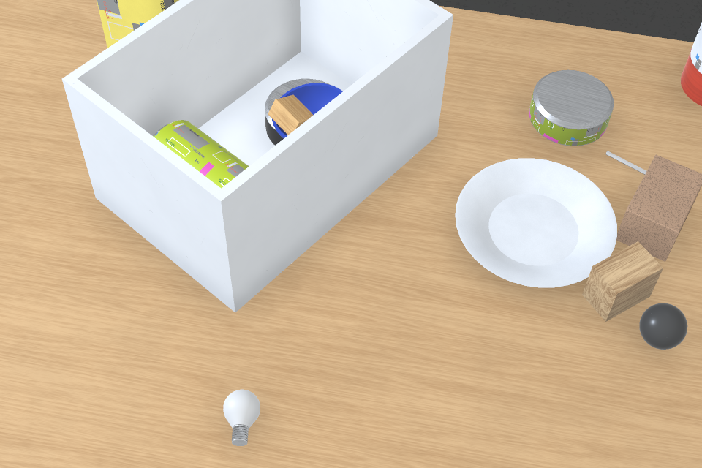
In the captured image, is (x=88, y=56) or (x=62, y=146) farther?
(x=88, y=56)

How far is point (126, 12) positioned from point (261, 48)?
155mm

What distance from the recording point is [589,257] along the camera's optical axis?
101.6cm

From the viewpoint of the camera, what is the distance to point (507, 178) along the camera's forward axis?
1.07 meters

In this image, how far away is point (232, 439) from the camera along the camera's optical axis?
89.0cm

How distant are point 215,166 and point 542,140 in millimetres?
355

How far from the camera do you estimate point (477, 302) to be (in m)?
1.00

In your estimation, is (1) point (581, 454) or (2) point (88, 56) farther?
(2) point (88, 56)

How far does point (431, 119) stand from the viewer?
1084mm

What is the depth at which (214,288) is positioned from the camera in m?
0.98

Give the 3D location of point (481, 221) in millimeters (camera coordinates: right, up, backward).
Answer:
(129, 12, -1044)

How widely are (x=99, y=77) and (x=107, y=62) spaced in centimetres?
1.6

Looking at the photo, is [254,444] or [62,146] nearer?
[254,444]

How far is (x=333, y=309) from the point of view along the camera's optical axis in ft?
3.25

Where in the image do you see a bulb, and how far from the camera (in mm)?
(241, 414), 894 mm

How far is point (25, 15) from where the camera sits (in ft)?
3.98

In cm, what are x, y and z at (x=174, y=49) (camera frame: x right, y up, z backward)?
(-16.9, 17.6, -100.7)

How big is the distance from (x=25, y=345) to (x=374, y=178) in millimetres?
369
